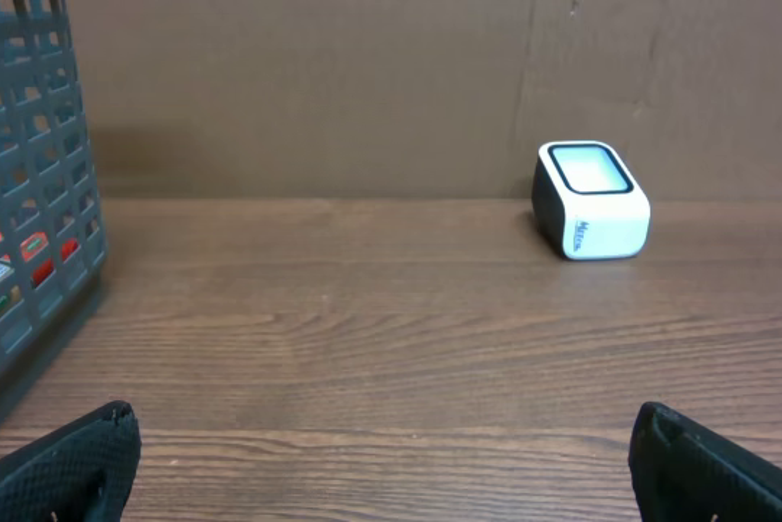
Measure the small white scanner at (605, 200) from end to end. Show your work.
Real span ≈ 11.6 cm
Endpoints: (532, 200), (648, 200)
Span in pixels = 648 - 532 = 116 px
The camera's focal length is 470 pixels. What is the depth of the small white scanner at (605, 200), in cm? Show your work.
Distance from the camera = focal length · real span / span in pixels = 470 · 11.6 / 116 = 47.0 cm
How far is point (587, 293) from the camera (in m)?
0.431
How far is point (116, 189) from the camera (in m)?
0.640
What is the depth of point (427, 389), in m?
0.330
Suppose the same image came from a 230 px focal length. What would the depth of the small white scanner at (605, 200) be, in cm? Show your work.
Distance from the camera = focal length · real span / span in pixels = 230 · 11.6 / 116 = 23.0 cm
